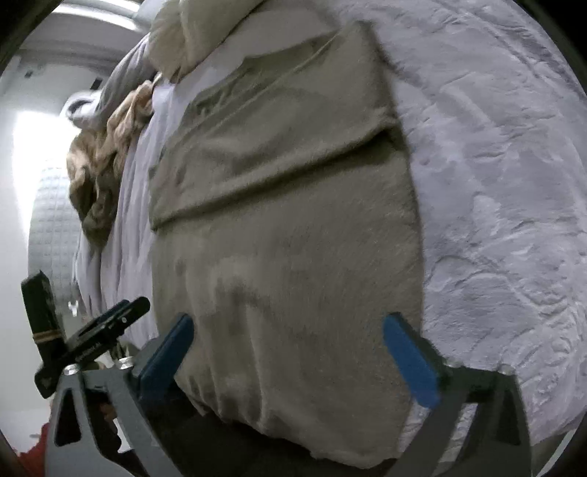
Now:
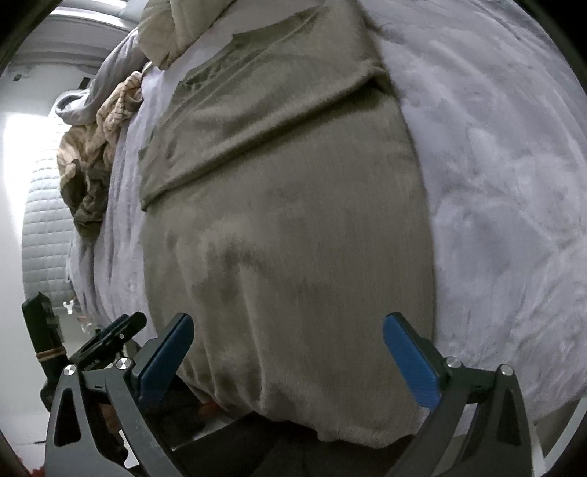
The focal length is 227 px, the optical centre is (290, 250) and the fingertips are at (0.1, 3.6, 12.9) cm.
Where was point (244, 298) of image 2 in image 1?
[249, 336]
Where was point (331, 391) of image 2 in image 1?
[324, 421]
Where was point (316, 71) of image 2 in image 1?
[326, 114]
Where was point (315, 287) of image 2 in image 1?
[314, 335]
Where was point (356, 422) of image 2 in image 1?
[345, 446]
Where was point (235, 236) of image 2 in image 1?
[242, 277]
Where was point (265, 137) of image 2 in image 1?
[273, 181]
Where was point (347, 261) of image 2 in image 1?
[344, 316]
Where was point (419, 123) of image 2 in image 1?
[425, 184]
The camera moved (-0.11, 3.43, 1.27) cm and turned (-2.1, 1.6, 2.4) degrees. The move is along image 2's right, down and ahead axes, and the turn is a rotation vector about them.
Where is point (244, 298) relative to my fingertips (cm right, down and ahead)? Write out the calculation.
In image 1: (249, 336)
Lens distortion: too large to triangulate
Depth by eye ~ 20.2 cm
Right of the camera ~ -4.1 cm
Down from the camera ~ 4.5 cm
From the fingertips = (right, down, depth) - fingertips = (-4.1, 4.5, 20.2) - (0.1, 3.6, 12.9) = (-4.2, 0.9, 7.3) cm
Would closing now pinch that exact spot? no
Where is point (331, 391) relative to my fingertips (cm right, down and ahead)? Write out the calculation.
In image 1: (324, 421)
Lens distortion: too large to triangulate
Depth by eye ~ 15.5 cm
Right of the camera ~ 3.4 cm
Down from the camera ~ 11.5 cm
From the fingertips = (right, down, depth) - fingertips = (3.4, 11.5, 15.5) - (0.1, 3.6, 12.9) = (3.3, 7.9, 2.6) cm
Would closing now pinch that exact spot? no
